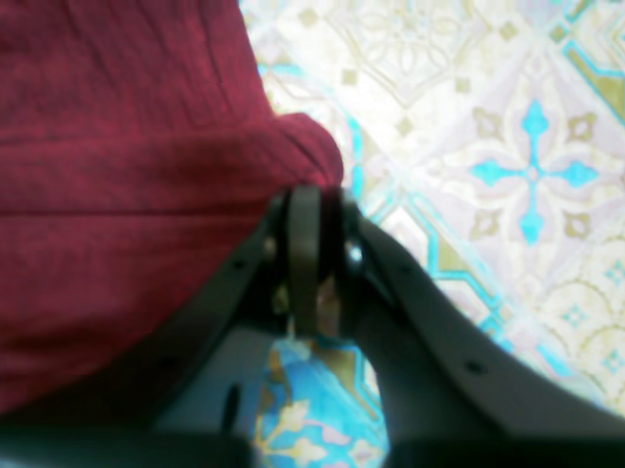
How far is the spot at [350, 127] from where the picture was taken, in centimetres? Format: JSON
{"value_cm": 16.1}
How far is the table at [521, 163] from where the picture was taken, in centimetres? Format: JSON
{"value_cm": 16.2}
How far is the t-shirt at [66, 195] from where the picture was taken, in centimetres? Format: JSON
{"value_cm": 14.6}
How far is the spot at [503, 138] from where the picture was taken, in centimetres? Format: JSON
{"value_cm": 16.2}
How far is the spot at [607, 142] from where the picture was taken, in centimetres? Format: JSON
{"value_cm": 16.3}
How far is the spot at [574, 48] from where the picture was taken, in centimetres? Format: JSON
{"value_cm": 16.3}
